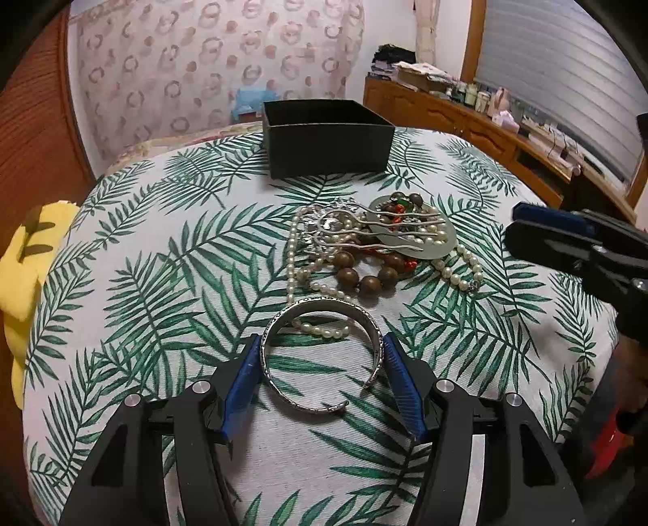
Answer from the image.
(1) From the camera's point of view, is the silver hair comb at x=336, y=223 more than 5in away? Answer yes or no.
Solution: yes
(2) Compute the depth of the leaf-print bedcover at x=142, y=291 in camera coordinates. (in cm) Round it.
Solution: Depth: 14cm.
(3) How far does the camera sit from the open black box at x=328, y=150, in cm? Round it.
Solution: 22cm, roughly.
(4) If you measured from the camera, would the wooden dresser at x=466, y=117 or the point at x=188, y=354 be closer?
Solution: the point at x=188, y=354
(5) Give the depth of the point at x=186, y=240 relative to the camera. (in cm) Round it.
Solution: The point at x=186, y=240 sits about 17cm away.
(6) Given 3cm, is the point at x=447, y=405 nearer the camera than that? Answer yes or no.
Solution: no
